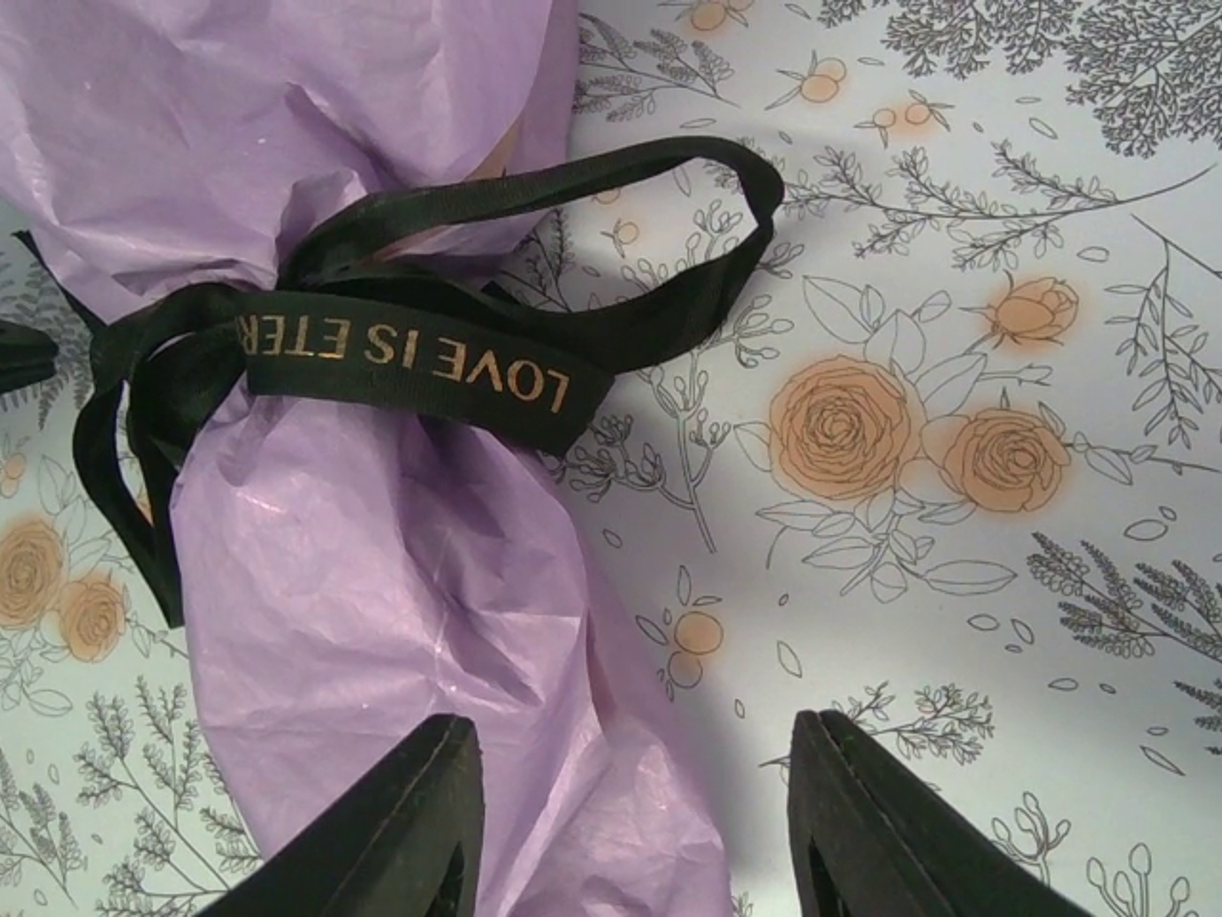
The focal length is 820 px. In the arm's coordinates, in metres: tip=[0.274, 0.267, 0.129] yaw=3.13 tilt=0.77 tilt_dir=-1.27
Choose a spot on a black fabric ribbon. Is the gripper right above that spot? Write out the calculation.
Black fabric ribbon: at (371, 333)
Where the gripper would land: (790, 730)
Gap right in the picture: about -0.079 m
Gap up in the picture: about 0.086 m
Picture right, in the arm's axes = (cos(yaw), sin(yaw)) = (cos(3.13), sin(3.13)) = (-1.000, 0.012)
Picture up, in the arm's axes = (-sin(yaw), cos(yaw)) = (-0.012, -1.000)
Move = gap right * picture right + gap up * picture up = -0.079 * (-1.000, 0.012) + 0.086 * (-0.012, -1.000) = (0.078, -0.087) m
Target = tip + move = (0.274, 0.267) + (0.078, -0.087) = (0.352, 0.180) m
Distance to move = sqrt(0.078^2 + (-0.087)^2) = 0.117 m
Lined up (within 0.02 m)? 0.117 >= 0.02, so no
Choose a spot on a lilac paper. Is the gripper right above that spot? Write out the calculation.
Lilac paper: at (178, 125)
Where the gripper would land: (790, 730)
Gap right in the picture: about -0.138 m
Gap up in the picture: about 0.150 m
Picture right, in the arm's axes = (cos(yaw), sin(yaw)) = (cos(3.13), sin(3.13)) = (-1.000, 0.012)
Picture up, in the arm's axes = (-sin(yaw), cos(yaw)) = (-0.012, -1.000)
Move = gap right * picture right + gap up * picture up = -0.138 * (-1.000, 0.012) + 0.150 * (-0.012, -1.000) = (0.136, -0.152) m
Target = tip + move = (0.274, 0.267) + (0.136, -0.152) = (0.410, 0.115) m
Distance to move = sqrt(0.136^2 + (-0.152)^2) = 0.204 m
Lined up (within 0.02 m)? 0.204 >= 0.02, so no
